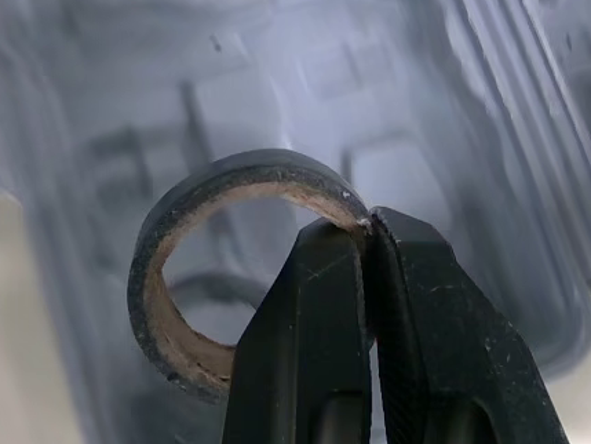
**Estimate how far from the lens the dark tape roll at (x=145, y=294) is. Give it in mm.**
Somewhere near 79 mm.

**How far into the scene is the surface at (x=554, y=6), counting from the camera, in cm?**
Close to 15.0 cm.

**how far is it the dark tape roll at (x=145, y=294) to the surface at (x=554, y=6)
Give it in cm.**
Roughly 13.9 cm in a straight line.

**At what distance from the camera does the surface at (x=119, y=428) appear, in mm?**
Looks like 117 mm.

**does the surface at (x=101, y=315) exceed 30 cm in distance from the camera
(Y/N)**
N

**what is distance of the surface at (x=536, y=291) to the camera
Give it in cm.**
It's roughly 13.8 cm from the lens.

